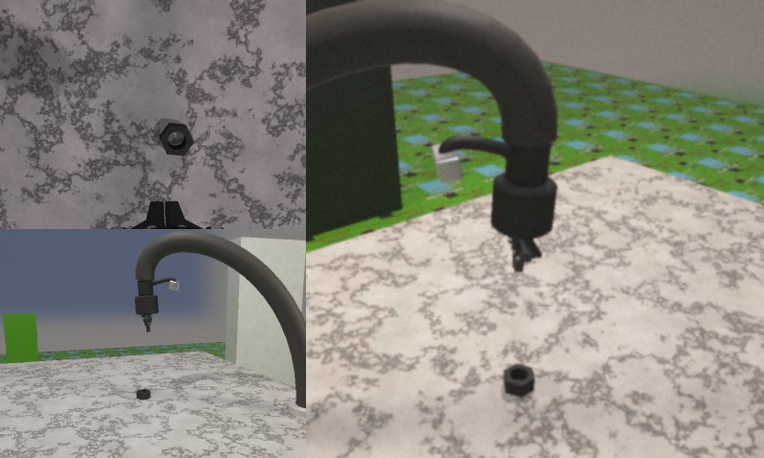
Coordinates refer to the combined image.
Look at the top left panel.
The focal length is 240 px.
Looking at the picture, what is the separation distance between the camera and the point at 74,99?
0.318 metres

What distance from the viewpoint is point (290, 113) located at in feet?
1.058

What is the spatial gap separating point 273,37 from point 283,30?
15 mm

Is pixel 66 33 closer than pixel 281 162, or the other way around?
pixel 66 33

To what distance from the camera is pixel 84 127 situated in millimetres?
324

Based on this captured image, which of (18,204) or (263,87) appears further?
(18,204)

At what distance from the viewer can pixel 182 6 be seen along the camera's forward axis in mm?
299

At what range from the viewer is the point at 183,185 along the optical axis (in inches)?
13.34

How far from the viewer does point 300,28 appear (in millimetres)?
304

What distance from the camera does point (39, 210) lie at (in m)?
0.344

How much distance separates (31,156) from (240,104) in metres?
0.297

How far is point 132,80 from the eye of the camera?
0.314 metres

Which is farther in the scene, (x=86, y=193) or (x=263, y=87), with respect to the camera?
(x=86, y=193)

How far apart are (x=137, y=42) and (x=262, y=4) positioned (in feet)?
0.541

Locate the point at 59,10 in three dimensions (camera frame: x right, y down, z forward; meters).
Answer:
(-0.118, -0.132, 0.299)

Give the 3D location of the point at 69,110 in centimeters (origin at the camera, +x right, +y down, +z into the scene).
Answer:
(-11.3, -0.5, 32.0)

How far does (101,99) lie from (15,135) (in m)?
0.129
